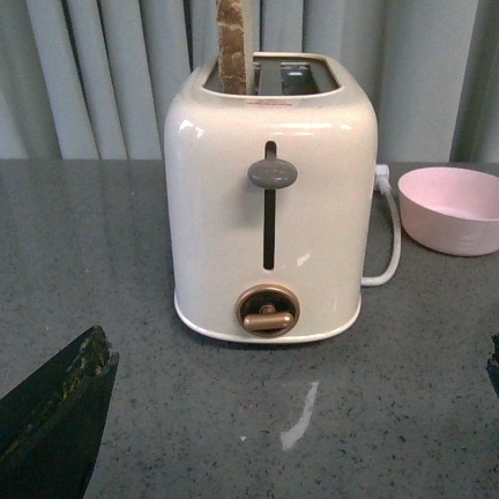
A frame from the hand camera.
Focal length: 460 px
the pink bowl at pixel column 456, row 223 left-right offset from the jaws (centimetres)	right 16.4
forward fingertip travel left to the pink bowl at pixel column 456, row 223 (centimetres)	26.4
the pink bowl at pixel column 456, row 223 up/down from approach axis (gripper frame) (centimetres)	down 11.6
